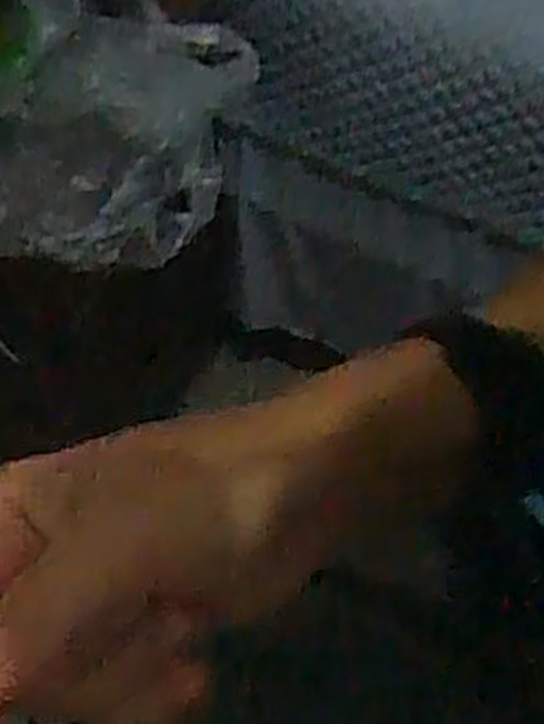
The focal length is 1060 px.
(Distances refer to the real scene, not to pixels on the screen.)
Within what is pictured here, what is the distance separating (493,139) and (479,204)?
2.44 inches

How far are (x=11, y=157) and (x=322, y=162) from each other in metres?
0.260

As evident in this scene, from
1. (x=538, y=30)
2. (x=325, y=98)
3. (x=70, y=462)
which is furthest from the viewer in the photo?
(x=325, y=98)

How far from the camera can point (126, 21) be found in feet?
2.114

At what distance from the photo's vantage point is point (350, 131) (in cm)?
77.9

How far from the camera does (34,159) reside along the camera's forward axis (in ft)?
2.051

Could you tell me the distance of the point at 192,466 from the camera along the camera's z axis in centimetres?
28.8

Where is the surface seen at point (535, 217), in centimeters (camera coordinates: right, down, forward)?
(18.5, -10.0, 74.3)

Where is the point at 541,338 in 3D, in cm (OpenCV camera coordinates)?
(9.4, -0.8, 36.7)

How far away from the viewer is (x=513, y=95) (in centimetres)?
70.2

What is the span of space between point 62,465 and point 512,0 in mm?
550

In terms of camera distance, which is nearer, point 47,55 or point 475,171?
point 47,55

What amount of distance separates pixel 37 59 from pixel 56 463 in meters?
0.405

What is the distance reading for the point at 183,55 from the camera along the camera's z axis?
0.648 meters

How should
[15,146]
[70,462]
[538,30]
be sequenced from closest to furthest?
[70,462] → [15,146] → [538,30]

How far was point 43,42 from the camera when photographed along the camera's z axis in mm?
628

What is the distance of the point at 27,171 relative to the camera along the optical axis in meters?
0.626

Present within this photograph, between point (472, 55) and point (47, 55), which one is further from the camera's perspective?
point (472, 55)

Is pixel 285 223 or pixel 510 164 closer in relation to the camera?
pixel 510 164

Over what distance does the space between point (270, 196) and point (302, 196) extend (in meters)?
0.025

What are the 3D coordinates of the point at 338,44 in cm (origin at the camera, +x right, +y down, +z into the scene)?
(4.6, -21.6, 74.1)

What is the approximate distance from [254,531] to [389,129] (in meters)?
0.528

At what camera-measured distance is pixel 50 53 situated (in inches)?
24.40
